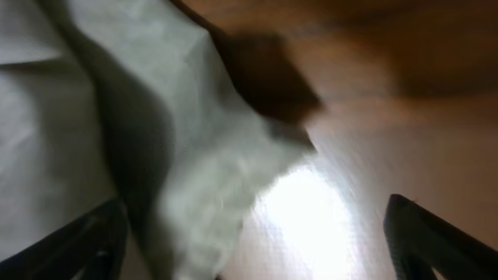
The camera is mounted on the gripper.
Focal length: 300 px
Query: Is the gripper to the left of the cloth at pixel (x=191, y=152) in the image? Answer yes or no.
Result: no
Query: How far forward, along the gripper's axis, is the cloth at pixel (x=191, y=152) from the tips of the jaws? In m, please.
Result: 0.057
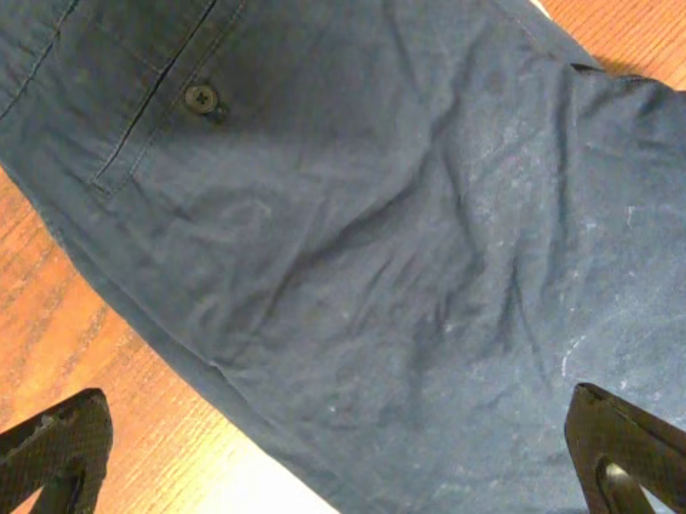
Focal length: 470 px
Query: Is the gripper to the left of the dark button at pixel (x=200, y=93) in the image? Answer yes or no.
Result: no
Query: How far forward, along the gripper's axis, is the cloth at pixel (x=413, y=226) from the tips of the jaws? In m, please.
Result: 0.160
